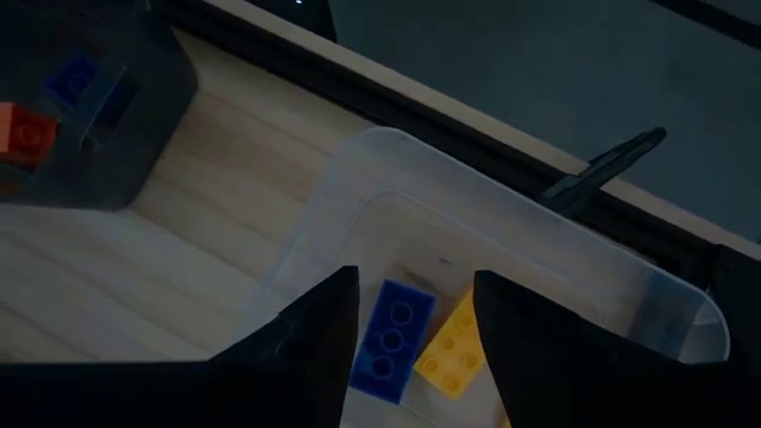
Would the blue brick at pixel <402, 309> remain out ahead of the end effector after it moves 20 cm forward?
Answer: nope
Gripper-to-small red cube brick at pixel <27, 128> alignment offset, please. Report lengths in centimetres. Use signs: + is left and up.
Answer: (24.1, 2.2)
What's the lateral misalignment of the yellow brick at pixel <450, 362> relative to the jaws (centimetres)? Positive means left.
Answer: -2.7
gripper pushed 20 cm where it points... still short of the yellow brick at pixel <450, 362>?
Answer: nope
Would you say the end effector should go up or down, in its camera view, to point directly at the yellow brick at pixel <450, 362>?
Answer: down
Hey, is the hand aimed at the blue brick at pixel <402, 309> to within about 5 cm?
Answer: nope
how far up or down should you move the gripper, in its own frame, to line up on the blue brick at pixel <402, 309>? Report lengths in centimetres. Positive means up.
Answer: -7.5
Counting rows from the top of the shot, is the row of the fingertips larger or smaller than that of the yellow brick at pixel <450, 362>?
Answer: smaller
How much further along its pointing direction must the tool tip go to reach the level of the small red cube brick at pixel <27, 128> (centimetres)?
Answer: 15.4
